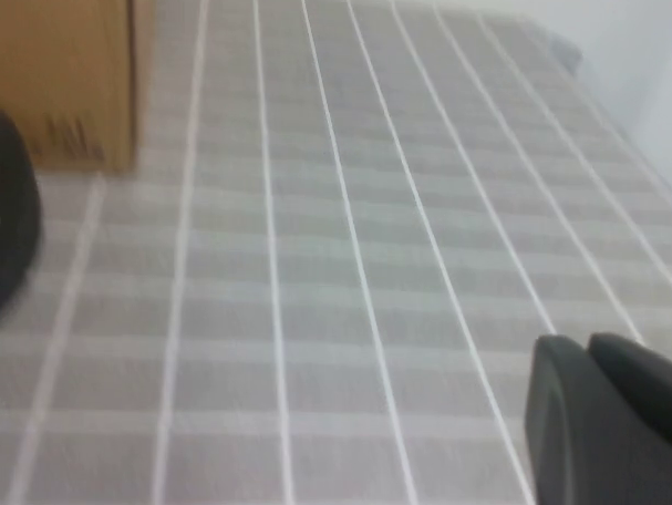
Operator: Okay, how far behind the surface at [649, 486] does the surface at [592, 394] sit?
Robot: 2.1 centimeters
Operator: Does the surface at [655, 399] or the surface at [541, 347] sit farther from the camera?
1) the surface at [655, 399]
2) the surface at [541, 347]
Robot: 2)
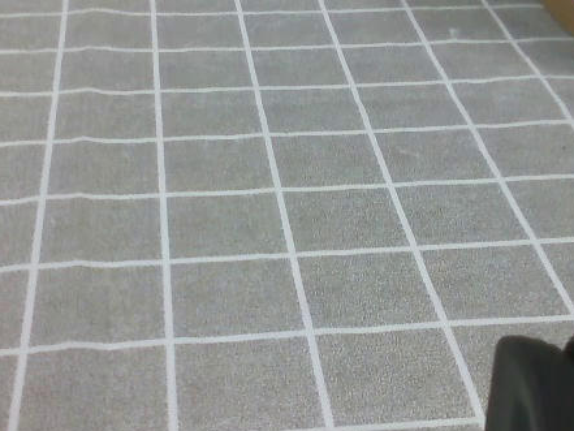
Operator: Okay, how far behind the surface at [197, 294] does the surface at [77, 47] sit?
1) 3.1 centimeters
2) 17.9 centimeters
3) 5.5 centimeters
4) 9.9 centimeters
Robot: 4)
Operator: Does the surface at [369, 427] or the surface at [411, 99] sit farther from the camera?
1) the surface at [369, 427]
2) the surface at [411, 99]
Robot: 2)
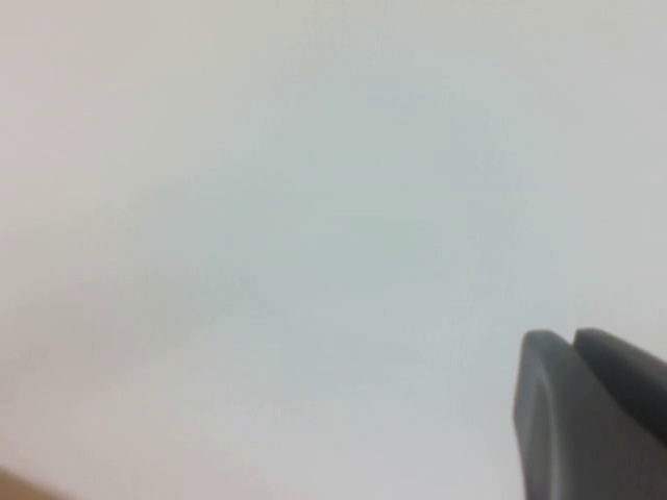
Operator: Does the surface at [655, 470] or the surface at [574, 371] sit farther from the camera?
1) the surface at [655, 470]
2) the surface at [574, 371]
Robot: 2)
